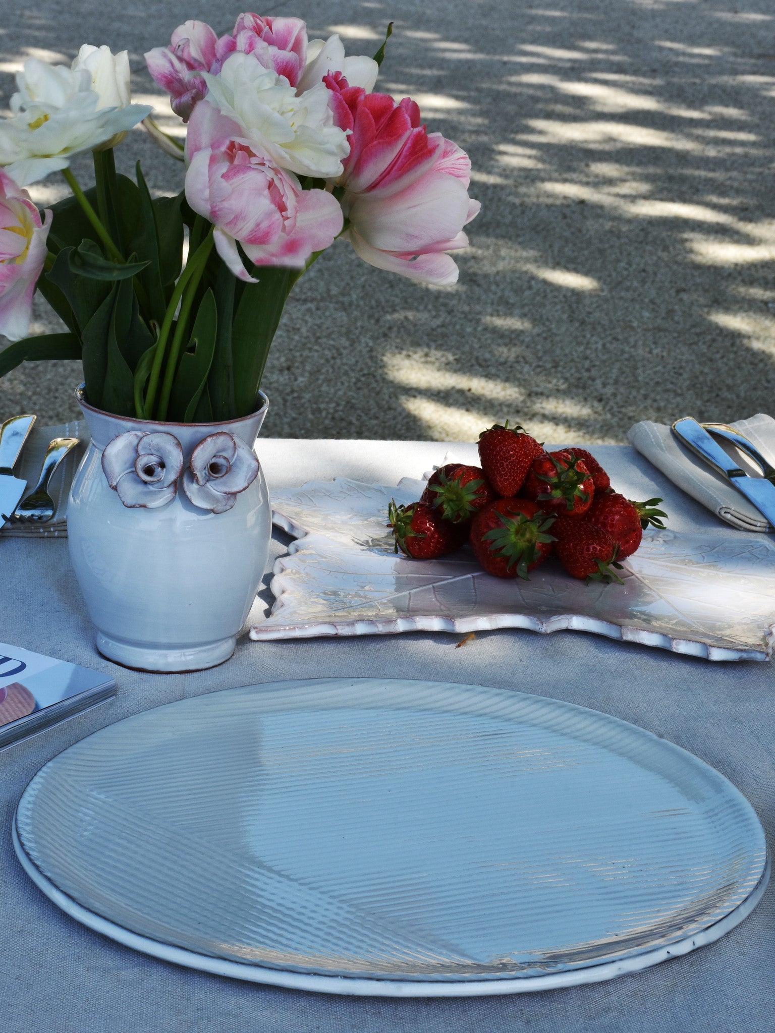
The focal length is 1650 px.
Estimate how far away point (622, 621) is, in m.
0.85
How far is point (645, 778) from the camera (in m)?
0.73
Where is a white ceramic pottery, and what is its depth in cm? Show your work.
Location: (166, 539)
Endpoints: (160, 423), (175, 670)
Apparent span = sqrt((175 - 160)**2 + (670 - 423)**2) = 247 px
Real span ~ 11.7 cm
Depth = focal length * real span / apparent span = 1650 * 11.7 / 247 = 78.2 cm
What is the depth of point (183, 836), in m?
0.69
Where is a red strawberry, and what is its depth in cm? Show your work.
Location: (510, 537)
Endpoints: (475, 554), (553, 519)
Apparent span = sqrt((553 - 475)**2 + (554 - 519)**2) = 85 px
Real span ~ 4.5 cm
Depth = focal length * real span / apparent span = 1650 * 4.5 / 85 = 87.4 cm
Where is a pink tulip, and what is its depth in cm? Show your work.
Location: (401, 185)
Endpoints: (339, 73), (442, 282)
Apparent span = sqrt((442 - 339)**2 + (282 - 73)**2) = 233 px
Real span ~ 10.4 cm
Depth = focal length * real span / apparent span = 1650 * 10.4 / 233 = 73.6 cm
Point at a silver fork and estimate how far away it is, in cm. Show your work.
Location: (40, 491)
Endpoints: (26, 523), (65, 438)
Apparent span = sqrt((65 - 26)**2 + (523 - 438)**2) = 94 px
Real span ~ 5.3 cm
Depth = focal length * real span / apparent span = 1650 * 5.3 / 94 = 93.0 cm
